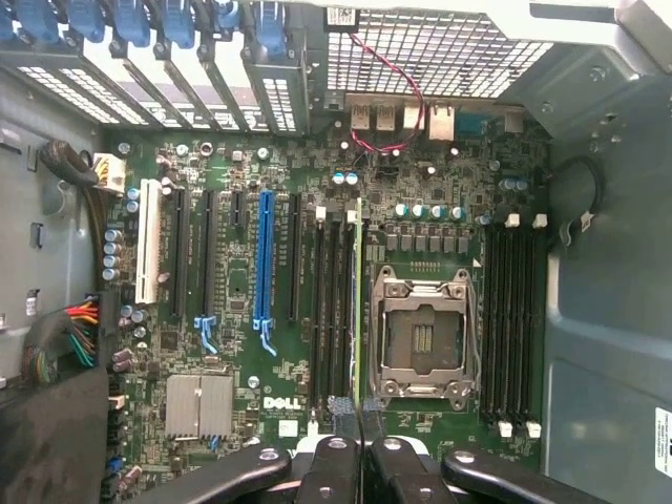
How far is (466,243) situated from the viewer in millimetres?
301

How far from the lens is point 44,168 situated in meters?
0.244

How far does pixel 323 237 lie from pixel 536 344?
0.582 ft

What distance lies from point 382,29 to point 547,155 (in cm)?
18.3

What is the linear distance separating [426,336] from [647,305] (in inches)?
5.31

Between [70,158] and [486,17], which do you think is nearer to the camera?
[486,17]

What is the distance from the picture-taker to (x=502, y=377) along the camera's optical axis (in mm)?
303

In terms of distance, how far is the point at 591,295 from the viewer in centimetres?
26.5

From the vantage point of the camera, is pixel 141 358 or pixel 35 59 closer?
pixel 35 59

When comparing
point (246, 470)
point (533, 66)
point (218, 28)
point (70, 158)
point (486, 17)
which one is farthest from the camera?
point (70, 158)

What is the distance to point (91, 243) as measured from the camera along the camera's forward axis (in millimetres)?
296

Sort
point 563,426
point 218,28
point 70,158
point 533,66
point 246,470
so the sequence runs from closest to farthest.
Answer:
point 246,470, point 218,28, point 533,66, point 70,158, point 563,426

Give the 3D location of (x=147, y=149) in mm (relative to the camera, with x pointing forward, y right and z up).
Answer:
(302, -138, 79)

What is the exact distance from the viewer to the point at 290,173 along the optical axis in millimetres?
305

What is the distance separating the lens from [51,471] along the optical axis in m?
0.219

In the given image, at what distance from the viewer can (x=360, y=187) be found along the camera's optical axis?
306 millimetres

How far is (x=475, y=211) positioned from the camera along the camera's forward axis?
0.309 m

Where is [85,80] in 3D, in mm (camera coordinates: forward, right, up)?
(220, -135, 95)

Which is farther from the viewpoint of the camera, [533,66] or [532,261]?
[532,261]

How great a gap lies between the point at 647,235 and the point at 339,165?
0.194m

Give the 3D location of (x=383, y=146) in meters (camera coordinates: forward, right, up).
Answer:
(0.306, 0.036, 0.082)

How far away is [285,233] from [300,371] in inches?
3.99

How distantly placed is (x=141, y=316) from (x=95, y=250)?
0.198ft
